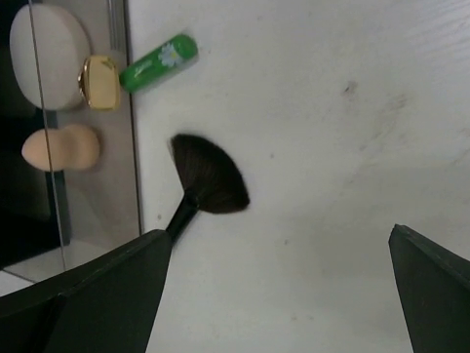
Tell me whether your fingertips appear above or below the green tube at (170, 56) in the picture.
below
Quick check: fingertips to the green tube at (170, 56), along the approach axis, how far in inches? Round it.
6 inches
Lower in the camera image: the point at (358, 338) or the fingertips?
the point at (358, 338)
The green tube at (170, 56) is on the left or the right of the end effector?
left
